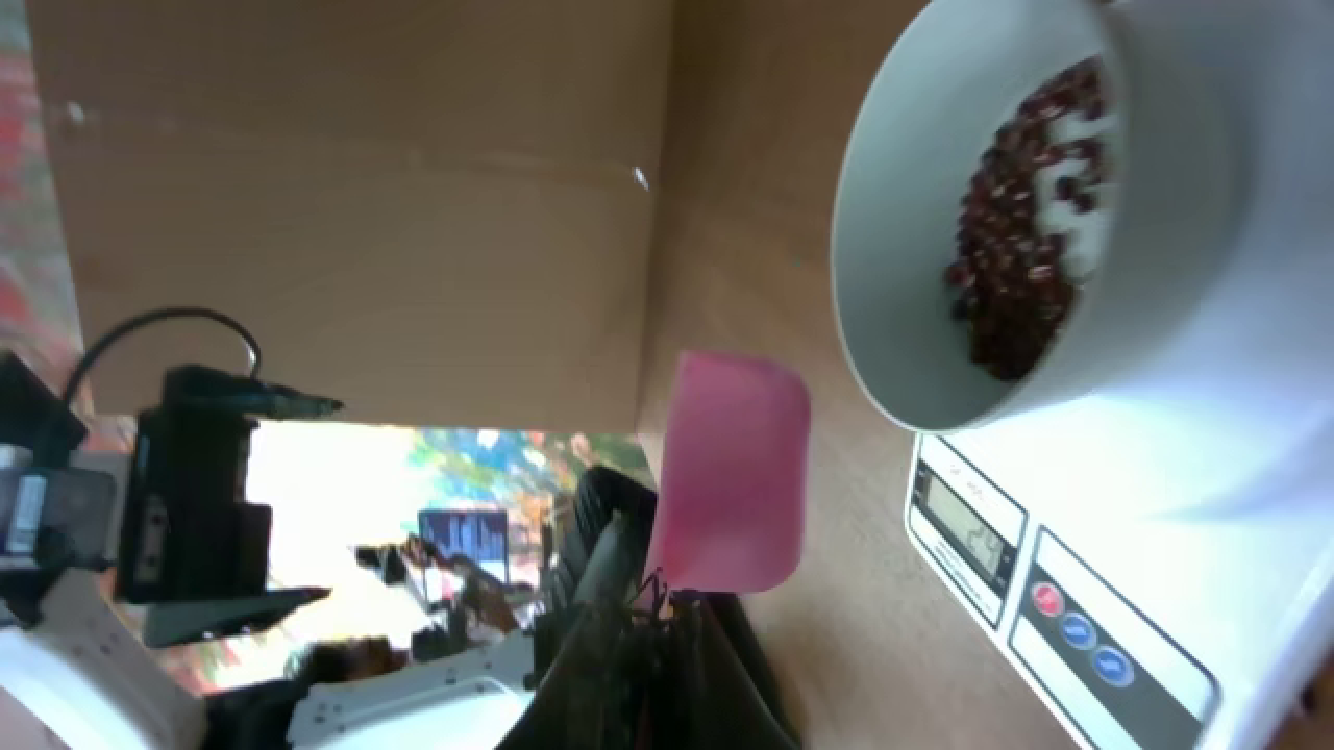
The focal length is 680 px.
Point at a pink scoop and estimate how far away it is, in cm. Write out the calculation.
Pixel: (730, 521)
Opposite edges: (663, 466), (803, 486)
Apparent size = sqrt((803 - 663)^2 + (486 - 466)^2) = 141 px
Actual size ≈ 2.4 cm
Distance = focal length * actual size / apparent size = 680 * 2.4 / 141 = 11.6 cm
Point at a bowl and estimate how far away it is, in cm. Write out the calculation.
Pixel: (980, 51)
Opposite edges: (834, 216), (1226, 216)
Apparent size = 1226 - 834 = 392 px
Actual size ≈ 11.5 cm
Distance = focal length * actual size / apparent size = 680 * 11.5 / 392 = 19.9 cm
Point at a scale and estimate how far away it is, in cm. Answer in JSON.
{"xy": [1118, 517], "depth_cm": 19.6}
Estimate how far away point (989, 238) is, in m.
0.220
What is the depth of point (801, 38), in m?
0.487
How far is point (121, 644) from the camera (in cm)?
45.1
